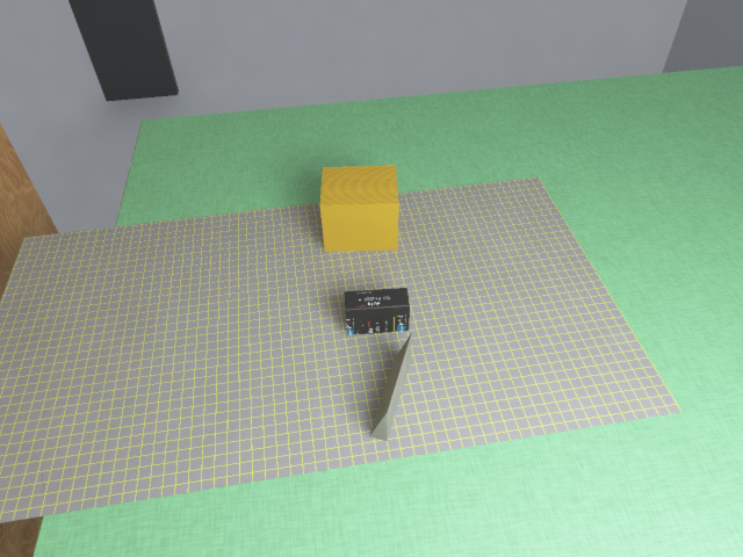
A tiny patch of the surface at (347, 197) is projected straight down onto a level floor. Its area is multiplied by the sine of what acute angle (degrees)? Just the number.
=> 90
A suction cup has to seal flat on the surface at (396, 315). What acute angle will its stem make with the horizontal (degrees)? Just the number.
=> 0
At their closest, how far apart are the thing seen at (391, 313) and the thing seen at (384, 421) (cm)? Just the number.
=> 3
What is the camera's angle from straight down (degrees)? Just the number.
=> 44
